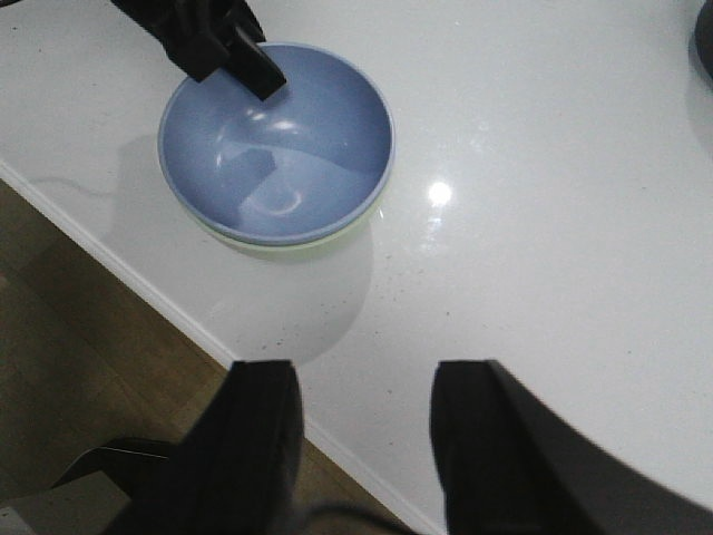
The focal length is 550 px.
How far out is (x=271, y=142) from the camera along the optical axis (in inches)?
14.77

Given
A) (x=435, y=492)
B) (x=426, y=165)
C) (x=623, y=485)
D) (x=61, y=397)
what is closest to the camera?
(x=623, y=485)

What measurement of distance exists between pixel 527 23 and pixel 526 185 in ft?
0.523

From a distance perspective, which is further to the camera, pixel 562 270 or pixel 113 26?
pixel 113 26

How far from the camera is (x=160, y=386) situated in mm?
1185

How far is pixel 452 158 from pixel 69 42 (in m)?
0.320

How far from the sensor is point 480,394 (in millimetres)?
98

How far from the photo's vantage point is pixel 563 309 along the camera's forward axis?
13.72 inches

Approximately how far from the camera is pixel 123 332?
1.235 m

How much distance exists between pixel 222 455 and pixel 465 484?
0.037 metres

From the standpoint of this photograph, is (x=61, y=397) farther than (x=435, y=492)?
Yes

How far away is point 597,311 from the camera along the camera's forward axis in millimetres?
348

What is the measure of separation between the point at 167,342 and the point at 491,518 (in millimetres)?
1236

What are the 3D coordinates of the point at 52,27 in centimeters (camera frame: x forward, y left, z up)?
(45.3, 24.5, 18.6)

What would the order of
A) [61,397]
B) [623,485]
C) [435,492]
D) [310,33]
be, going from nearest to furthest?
[623,485] → [435,492] → [310,33] → [61,397]

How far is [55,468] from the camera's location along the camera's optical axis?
1.116 m

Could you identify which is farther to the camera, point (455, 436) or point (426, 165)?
point (426, 165)

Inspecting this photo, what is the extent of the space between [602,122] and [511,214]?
11.1 centimetres

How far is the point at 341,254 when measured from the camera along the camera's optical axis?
0.364 meters

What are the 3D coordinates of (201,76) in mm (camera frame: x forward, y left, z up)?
(285, 78, 92)

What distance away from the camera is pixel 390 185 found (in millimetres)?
389

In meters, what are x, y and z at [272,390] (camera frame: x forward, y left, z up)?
(0.095, 0.014, -0.024)

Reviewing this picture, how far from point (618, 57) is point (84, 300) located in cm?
119.9
